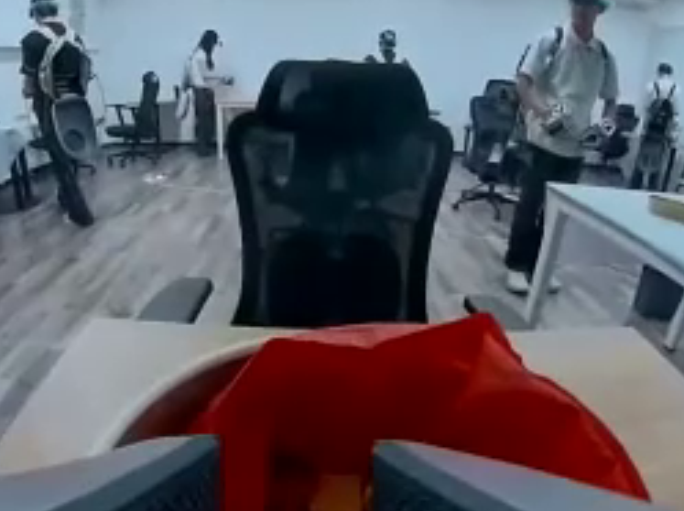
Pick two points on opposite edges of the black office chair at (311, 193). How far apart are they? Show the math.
Physical size ≈ 46.2 cm
Edge pixels: (234, 193), (440, 193)
Apparent size = 440 - 234 = 206 px
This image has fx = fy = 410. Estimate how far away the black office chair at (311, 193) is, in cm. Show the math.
Depth = focal length × physical size / apparent size = 410 × 46.2 / 206 = 92.0 cm
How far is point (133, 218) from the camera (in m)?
3.136
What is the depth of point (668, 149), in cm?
371.9
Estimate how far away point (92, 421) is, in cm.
37.2
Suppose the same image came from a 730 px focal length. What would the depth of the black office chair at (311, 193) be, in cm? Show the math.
Depth = focal length × physical size / apparent size = 730 × 46.2 / 206 = 163.7 cm
